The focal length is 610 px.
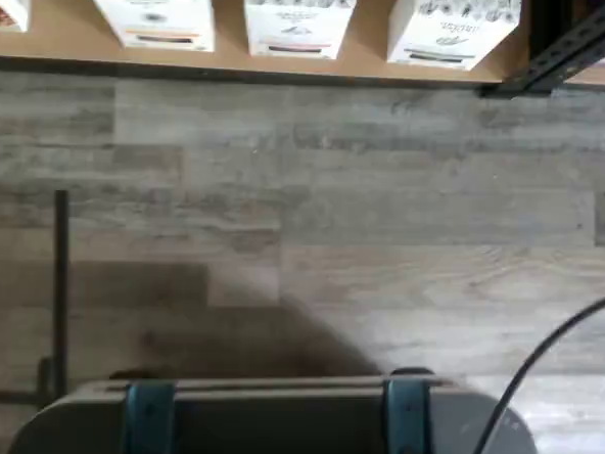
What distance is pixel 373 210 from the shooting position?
3.048 ft

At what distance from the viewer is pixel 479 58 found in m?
0.82

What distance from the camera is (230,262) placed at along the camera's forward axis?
3.000 feet

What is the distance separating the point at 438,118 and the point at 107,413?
25.30 inches

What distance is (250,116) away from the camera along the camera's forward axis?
36.54 inches

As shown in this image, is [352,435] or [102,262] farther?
[102,262]

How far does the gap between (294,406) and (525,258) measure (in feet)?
1.75

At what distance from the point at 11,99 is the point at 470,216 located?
697 millimetres

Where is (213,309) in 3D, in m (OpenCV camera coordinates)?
(-0.132, 0.122, 0.910)

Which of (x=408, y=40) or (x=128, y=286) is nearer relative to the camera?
(x=408, y=40)

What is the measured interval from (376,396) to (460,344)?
1.316 feet

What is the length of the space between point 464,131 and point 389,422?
0.54 metres

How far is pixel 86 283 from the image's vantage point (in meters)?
0.90

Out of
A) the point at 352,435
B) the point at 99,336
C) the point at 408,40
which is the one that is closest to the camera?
the point at 352,435

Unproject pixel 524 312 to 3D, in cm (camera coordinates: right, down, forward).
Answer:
(34.0, 13.0, 93.7)

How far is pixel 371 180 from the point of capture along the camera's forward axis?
0.93 metres

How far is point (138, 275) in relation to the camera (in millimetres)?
908

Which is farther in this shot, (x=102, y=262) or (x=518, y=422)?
(x=102, y=262)

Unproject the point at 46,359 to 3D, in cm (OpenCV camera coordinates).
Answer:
(-36.8, 19.1, 89.6)

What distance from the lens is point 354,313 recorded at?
92.1 cm

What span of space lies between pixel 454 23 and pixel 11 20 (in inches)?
22.18

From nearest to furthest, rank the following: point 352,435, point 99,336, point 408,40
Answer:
point 352,435
point 408,40
point 99,336

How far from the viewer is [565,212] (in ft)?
3.11
